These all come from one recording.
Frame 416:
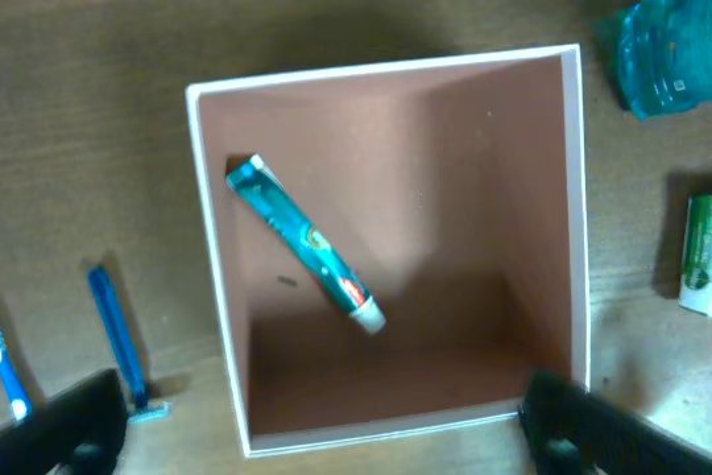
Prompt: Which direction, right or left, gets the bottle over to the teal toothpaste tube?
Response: Left.

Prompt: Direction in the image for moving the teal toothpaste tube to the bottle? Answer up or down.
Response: Up.

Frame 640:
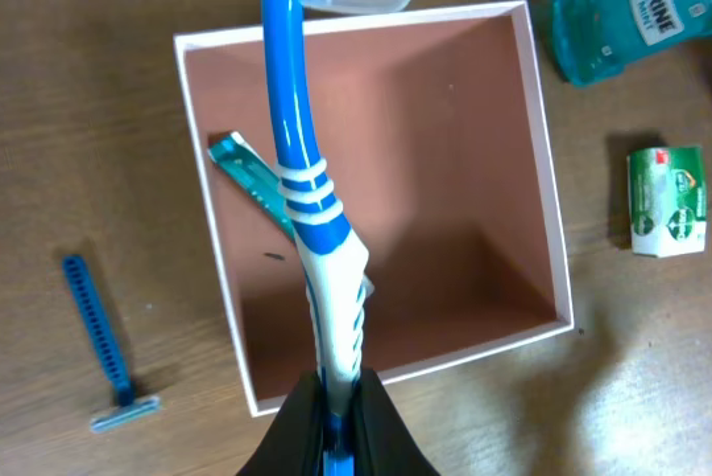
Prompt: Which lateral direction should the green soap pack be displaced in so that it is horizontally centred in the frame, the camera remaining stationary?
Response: Left.

